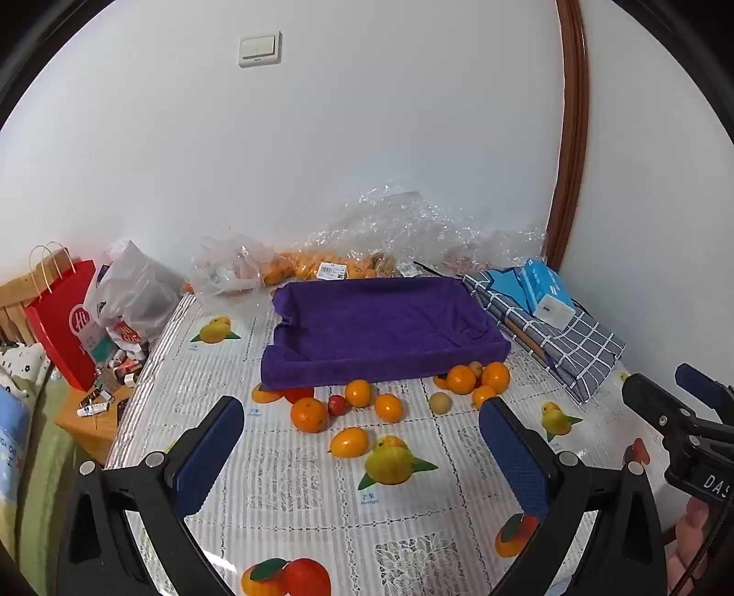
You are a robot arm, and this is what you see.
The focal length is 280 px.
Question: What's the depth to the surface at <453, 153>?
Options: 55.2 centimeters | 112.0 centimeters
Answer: 55.2 centimeters

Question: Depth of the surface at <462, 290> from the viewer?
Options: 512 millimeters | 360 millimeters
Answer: 512 millimeters

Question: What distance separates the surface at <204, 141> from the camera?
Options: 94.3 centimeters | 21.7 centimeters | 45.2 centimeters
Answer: 45.2 centimeters

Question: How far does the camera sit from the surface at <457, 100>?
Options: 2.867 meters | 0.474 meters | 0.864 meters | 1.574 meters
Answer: 0.474 meters

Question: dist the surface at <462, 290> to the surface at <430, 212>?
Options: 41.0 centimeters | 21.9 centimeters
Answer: 21.9 centimeters

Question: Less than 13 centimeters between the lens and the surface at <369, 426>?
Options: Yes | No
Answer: No

